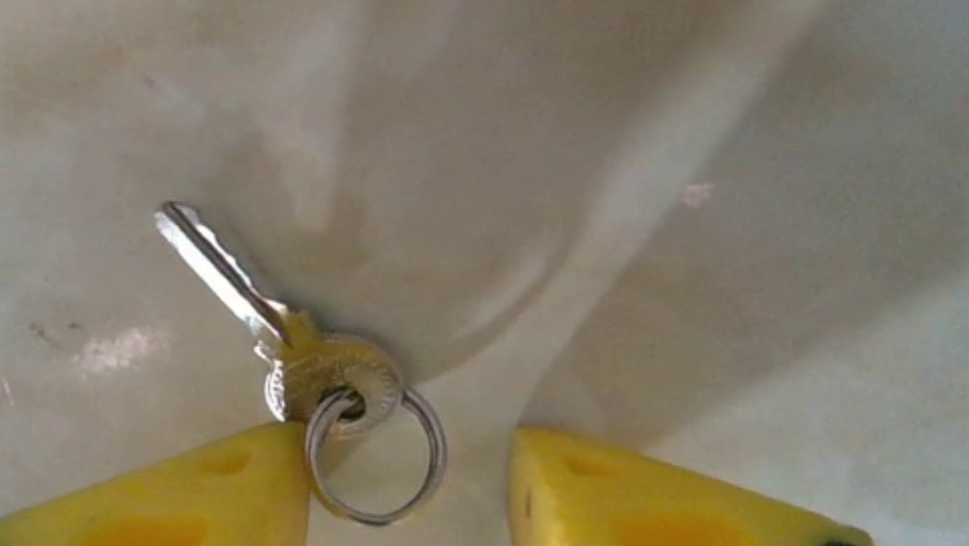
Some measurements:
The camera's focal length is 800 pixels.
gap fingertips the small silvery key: 1.5 cm
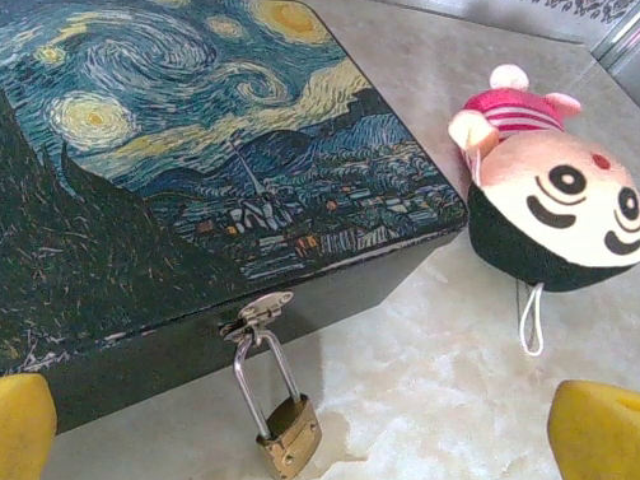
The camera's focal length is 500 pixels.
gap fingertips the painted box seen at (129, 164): 12.6 cm
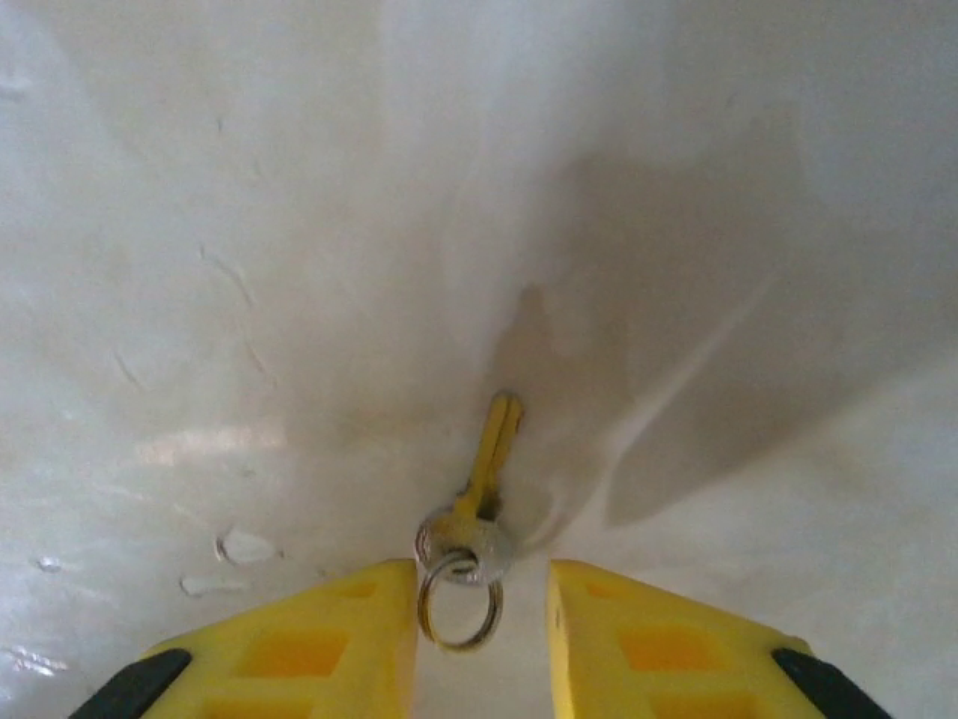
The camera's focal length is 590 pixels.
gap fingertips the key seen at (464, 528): 1.1 cm
